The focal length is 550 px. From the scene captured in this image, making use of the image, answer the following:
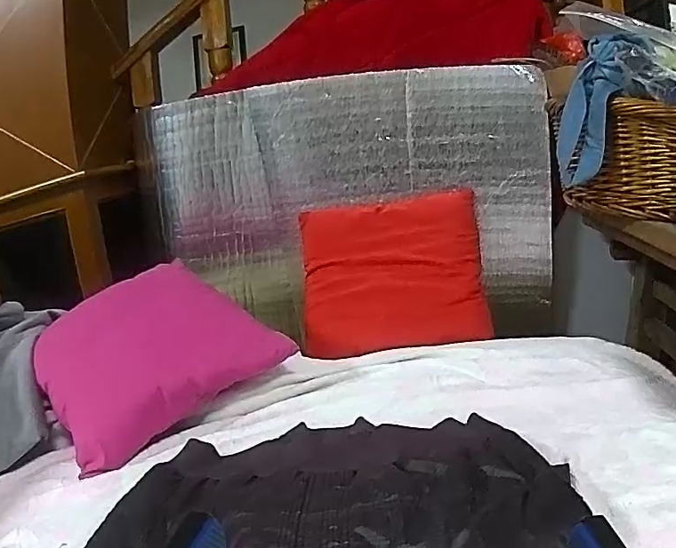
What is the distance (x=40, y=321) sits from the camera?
37.84 inches

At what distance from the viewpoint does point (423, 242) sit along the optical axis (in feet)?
3.951

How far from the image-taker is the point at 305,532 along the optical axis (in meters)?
0.471

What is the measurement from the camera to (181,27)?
4.296 ft

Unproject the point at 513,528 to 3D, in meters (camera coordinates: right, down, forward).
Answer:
(0.163, 0.235, 0.449)

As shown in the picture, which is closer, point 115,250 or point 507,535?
point 507,535

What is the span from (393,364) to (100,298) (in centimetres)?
55.5

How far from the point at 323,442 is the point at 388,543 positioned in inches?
10.13

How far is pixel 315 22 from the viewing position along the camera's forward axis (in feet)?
3.993

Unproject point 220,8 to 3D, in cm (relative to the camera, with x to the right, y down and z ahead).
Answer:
(-31.1, -69.3, 127.0)

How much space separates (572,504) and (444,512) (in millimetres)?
132

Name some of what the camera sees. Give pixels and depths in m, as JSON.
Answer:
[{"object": "dark quilted jacket", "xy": [347, 536], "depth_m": 0.463}]

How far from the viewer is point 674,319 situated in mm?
1201

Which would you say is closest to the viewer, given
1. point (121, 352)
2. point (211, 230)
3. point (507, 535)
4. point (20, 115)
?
point (507, 535)

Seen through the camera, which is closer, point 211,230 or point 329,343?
point 329,343

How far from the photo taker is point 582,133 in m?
0.851

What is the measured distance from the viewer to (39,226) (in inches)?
45.91

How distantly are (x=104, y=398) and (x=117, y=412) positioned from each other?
36 millimetres
